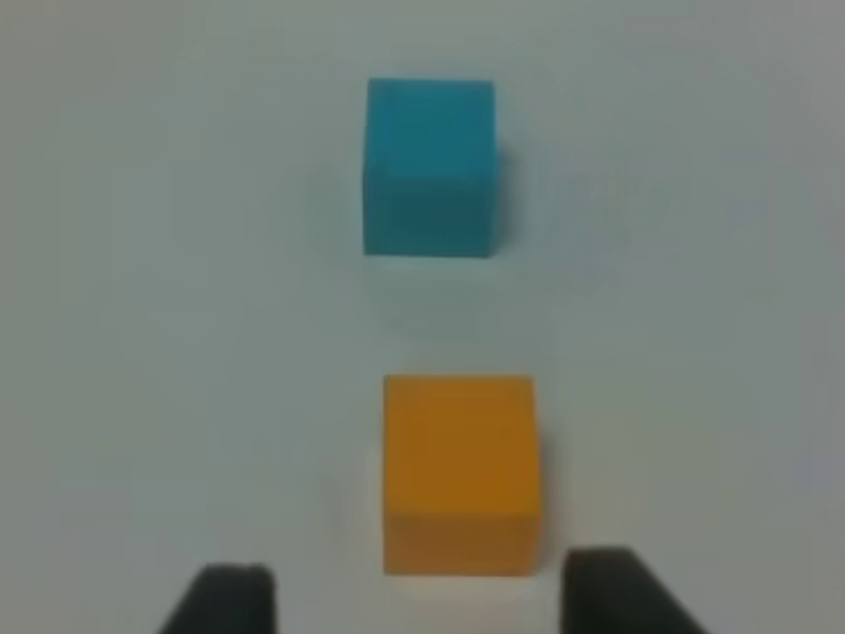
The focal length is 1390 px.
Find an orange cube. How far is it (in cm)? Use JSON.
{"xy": [460, 472], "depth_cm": 35.0}
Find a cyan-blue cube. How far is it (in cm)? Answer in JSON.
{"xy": [425, 166], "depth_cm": 40.8}
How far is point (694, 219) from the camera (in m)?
0.453
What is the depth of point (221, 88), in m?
0.485
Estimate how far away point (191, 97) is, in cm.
48.3
